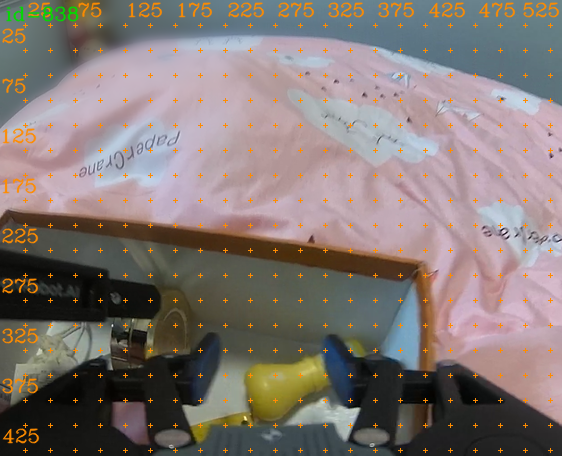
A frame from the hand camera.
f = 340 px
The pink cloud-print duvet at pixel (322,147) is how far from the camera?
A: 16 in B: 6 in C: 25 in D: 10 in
A
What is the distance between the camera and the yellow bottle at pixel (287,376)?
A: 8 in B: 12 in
A
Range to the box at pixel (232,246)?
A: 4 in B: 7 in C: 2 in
B
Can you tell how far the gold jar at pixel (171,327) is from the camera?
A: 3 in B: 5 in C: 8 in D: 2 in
C
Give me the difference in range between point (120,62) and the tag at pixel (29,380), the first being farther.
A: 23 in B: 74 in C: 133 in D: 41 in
A
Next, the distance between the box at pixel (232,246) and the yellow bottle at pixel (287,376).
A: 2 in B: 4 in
B
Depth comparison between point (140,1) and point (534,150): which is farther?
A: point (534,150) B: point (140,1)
B
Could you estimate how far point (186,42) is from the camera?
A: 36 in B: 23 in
A
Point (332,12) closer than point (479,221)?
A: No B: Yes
A
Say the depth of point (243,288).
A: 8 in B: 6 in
A
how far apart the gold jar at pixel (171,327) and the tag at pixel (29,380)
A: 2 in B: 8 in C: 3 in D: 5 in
D
